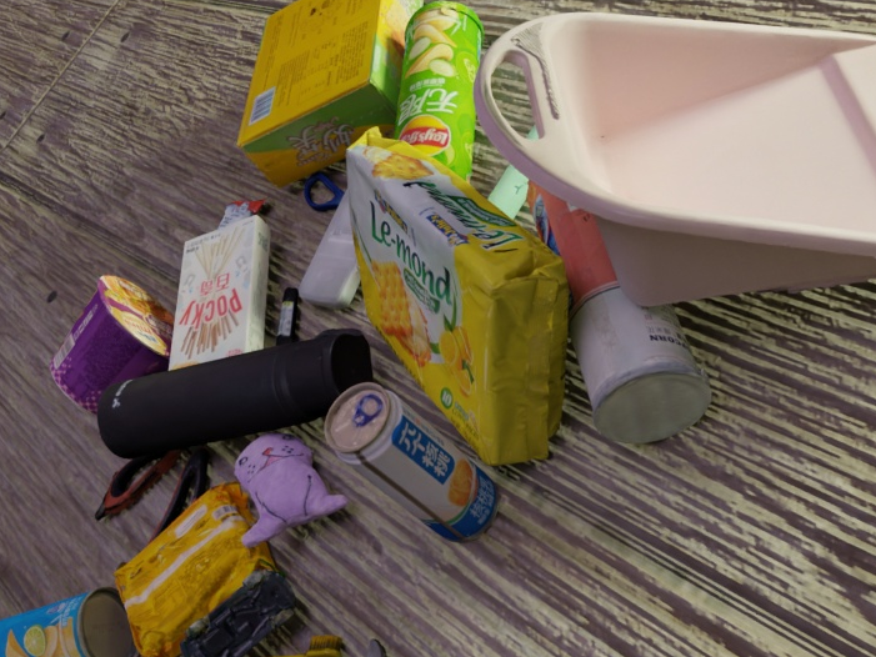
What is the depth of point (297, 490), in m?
0.861
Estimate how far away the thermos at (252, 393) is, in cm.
94.1
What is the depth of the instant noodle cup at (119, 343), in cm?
107.2
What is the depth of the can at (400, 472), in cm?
74.6
